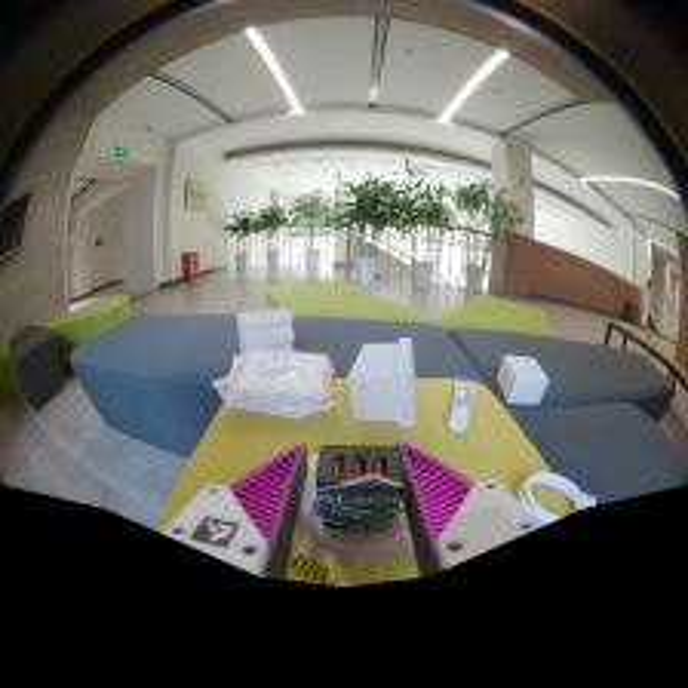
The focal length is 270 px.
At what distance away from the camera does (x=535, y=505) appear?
155 millimetres

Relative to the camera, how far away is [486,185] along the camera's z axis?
3.281 metres

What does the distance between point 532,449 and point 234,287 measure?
4.124 metres

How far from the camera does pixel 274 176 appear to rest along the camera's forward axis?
6242mm

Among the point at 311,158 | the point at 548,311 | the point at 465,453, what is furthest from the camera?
the point at 311,158

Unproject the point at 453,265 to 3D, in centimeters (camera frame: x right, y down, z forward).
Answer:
(205.2, -147.0, 465.2)

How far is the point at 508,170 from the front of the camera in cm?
325.5

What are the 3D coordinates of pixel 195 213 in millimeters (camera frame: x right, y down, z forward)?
(-3024, -2629, 4342)

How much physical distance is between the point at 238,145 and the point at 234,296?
12.841 ft

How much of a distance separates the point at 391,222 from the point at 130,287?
473.7cm

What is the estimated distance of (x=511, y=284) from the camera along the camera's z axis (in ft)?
12.918

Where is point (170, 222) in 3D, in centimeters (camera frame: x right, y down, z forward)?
(-315.1, -218.5, 372.1)

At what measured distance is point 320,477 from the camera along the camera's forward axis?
12.6 centimetres

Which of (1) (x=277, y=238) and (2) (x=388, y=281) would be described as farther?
(1) (x=277, y=238)

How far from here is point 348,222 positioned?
3653 millimetres

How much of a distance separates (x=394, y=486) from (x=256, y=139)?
6159 millimetres

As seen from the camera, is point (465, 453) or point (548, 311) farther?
point (548, 311)

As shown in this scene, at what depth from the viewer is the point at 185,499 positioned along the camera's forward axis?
0.188 m

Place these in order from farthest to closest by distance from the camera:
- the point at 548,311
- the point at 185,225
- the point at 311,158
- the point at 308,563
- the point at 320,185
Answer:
the point at 320,185 > the point at 311,158 > the point at 185,225 > the point at 548,311 > the point at 308,563

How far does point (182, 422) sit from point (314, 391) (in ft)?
1.498

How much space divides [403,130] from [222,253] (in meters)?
4.814

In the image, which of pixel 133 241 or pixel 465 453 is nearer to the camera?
pixel 465 453

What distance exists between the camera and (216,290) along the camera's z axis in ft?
12.004
